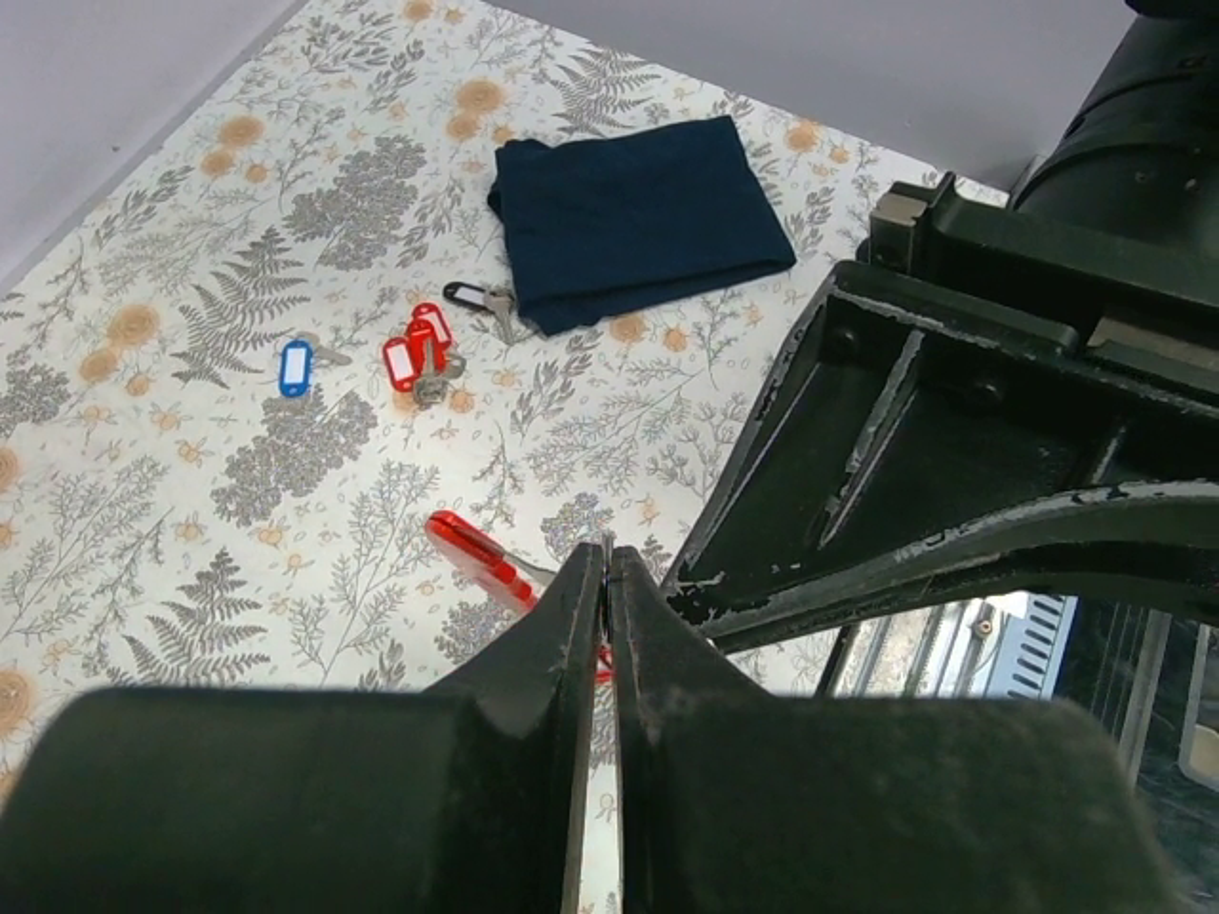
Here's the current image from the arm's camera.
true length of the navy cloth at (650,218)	0.221 m
